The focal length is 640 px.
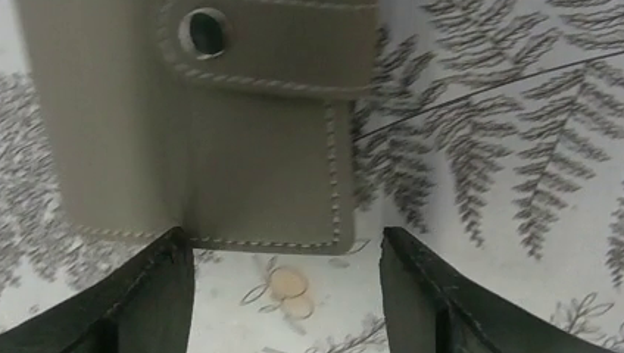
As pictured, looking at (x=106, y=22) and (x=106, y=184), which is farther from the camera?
(x=106, y=184)

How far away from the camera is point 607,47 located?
0.123 meters

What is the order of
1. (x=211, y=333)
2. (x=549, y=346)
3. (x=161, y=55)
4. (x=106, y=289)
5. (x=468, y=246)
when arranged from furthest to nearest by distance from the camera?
1. (x=211, y=333)
2. (x=468, y=246)
3. (x=161, y=55)
4. (x=106, y=289)
5. (x=549, y=346)

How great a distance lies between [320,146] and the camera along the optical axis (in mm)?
135

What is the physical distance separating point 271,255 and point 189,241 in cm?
2.7

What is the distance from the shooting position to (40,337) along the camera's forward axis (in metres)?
0.084

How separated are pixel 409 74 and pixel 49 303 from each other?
13.7 centimetres

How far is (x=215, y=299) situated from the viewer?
17.8 centimetres

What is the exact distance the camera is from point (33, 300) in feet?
0.659

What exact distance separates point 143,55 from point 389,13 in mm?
52

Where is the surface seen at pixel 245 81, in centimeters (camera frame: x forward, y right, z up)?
(12.7, -1.4, 1.9)

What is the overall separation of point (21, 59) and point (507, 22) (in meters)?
0.120

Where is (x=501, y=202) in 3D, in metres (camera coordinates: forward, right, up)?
(0.142, 0.042, -0.006)

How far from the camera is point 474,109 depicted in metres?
0.135

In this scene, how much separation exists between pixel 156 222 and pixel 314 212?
3.8cm

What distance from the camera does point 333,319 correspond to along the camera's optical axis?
16.9 centimetres

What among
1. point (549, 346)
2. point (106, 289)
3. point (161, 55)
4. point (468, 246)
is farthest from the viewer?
point (468, 246)

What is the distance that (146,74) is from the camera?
5.22 inches

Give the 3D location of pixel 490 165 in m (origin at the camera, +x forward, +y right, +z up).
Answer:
(0.140, 0.039, 0.002)

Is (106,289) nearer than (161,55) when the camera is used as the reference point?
Yes

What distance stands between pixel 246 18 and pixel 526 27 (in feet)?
0.180

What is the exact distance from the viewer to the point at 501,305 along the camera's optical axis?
0.325 feet
